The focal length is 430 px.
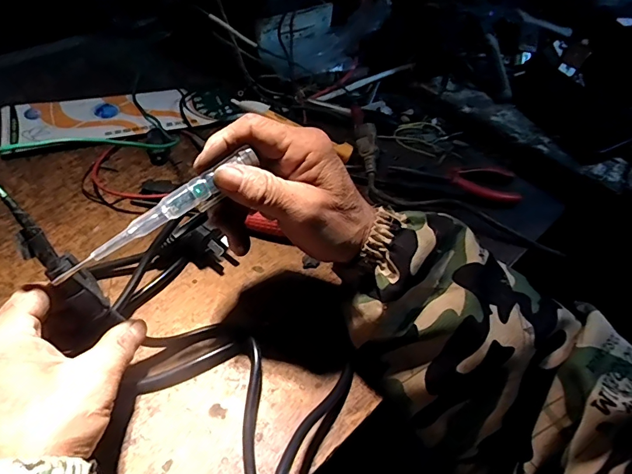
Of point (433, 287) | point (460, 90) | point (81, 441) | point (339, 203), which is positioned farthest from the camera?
point (460, 90)

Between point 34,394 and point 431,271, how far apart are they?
24.5 cm

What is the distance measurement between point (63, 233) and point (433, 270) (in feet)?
1.05

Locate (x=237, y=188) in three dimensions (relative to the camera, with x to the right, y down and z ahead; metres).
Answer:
(-0.048, -0.030, 0.265)

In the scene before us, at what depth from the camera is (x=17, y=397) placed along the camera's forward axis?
8.52 inches

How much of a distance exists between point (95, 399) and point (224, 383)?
0.10m

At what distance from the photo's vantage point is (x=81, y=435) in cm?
22.4

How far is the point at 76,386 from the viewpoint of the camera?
0.763ft

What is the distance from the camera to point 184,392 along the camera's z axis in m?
0.31

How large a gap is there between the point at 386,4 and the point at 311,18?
0.473ft

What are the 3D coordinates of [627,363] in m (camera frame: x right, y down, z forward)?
(0.228, 0.093, 0.320)

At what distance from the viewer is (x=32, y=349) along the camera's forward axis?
234mm

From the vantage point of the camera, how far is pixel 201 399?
311 millimetres

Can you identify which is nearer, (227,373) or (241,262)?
(227,373)

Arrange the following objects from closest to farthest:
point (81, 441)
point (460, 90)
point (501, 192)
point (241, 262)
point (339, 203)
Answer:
1. point (81, 441)
2. point (339, 203)
3. point (241, 262)
4. point (501, 192)
5. point (460, 90)

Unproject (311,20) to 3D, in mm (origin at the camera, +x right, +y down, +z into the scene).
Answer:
(-7, -323, 642)

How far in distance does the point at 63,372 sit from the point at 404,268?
211 millimetres

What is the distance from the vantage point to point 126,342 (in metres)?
0.28

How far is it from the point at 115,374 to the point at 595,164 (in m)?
0.53

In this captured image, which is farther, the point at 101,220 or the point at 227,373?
the point at 101,220

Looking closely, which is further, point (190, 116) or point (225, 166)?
point (190, 116)

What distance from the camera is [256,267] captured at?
392mm

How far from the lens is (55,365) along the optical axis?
237 mm
